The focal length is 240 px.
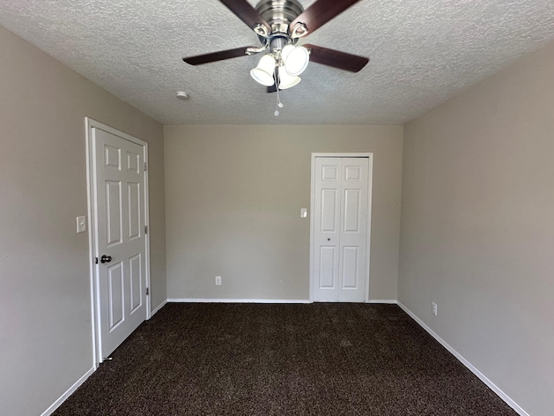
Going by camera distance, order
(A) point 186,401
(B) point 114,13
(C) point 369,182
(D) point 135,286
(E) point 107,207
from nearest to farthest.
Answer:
1. (B) point 114,13
2. (A) point 186,401
3. (E) point 107,207
4. (D) point 135,286
5. (C) point 369,182

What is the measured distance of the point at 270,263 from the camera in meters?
3.21

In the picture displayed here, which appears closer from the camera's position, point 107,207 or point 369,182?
point 107,207

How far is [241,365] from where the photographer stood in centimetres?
204

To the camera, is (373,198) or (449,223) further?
(373,198)

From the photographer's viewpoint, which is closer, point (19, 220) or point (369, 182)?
point (19, 220)

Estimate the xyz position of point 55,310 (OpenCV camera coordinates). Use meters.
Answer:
(-1.49, 0.69, 1.62)

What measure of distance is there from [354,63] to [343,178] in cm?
207

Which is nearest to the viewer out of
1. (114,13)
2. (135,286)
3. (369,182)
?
(114,13)

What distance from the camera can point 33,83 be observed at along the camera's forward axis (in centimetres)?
147

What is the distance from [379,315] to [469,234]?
1441 millimetres

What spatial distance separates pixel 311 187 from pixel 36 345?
9.18ft

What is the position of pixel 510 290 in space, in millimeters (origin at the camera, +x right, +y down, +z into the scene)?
(1618, 571, 1677)

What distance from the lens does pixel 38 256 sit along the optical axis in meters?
1.50

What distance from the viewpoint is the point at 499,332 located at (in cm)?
175

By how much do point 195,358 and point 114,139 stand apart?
6.84 feet

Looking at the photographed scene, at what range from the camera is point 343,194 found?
10.4 feet

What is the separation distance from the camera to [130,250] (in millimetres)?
2453

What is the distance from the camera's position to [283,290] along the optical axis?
324cm

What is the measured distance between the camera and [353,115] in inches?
108

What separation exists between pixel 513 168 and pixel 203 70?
7.45 ft

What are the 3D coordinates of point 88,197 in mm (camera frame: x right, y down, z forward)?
(-1486, -79, 1890)

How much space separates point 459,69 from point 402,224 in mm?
1876
